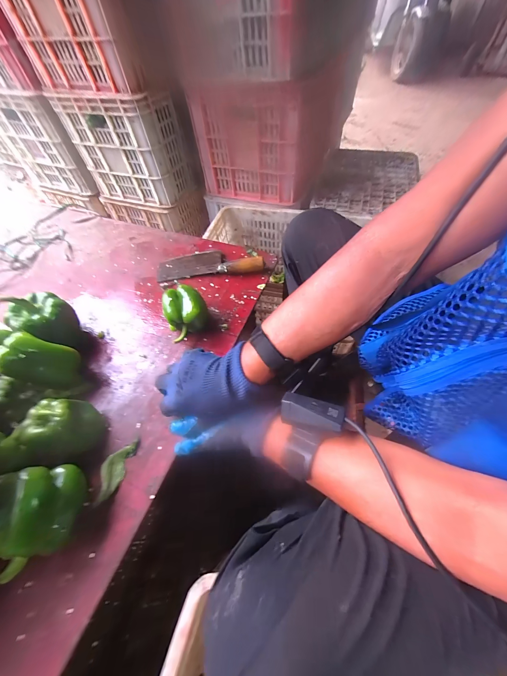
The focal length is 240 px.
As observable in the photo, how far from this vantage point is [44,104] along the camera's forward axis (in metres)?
0.668

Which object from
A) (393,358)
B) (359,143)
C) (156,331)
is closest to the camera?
(393,358)

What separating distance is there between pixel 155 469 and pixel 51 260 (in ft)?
1.937

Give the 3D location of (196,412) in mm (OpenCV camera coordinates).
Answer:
(-73, 96, 314)

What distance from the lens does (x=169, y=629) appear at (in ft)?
1.615

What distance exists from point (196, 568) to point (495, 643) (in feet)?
1.850

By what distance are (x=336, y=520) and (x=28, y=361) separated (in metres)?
0.447

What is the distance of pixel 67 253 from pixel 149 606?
82.3 cm

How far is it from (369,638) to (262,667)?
2.85 inches

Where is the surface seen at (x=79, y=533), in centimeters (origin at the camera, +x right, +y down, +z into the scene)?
(-22.0, 24.7, 30.7)

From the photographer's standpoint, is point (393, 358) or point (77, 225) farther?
point (77, 225)

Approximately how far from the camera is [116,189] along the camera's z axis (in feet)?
2.743

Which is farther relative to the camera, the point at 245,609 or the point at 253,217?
the point at 253,217

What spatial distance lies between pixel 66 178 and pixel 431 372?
1214 mm

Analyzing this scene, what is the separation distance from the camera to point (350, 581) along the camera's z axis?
18.3cm

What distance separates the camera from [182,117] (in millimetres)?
706

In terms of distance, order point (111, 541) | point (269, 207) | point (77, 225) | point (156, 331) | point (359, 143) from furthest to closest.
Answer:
1. point (359, 143)
2. point (269, 207)
3. point (77, 225)
4. point (156, 331)
5. point (111, 541)

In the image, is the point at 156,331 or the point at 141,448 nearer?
the point at 141,448

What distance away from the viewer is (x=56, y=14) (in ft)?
1.660

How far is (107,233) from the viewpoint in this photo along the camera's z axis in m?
0.654

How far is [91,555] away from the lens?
11.58 inches

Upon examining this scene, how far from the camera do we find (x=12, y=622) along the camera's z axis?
26.6cm

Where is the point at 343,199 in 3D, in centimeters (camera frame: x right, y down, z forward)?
(29.8, -45.6, 80.4)
